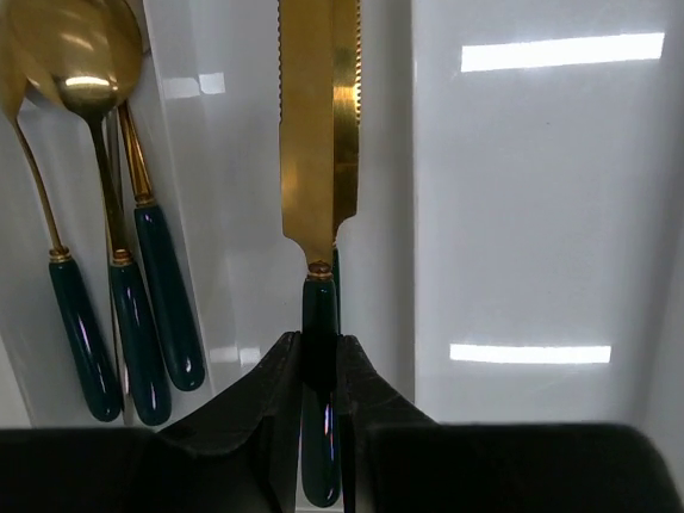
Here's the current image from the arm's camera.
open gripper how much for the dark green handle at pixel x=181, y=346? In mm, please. 14
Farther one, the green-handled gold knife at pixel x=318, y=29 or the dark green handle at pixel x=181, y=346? dark green handle
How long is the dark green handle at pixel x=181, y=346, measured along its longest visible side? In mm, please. 79
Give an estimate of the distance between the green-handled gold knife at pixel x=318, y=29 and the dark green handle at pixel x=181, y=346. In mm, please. 132
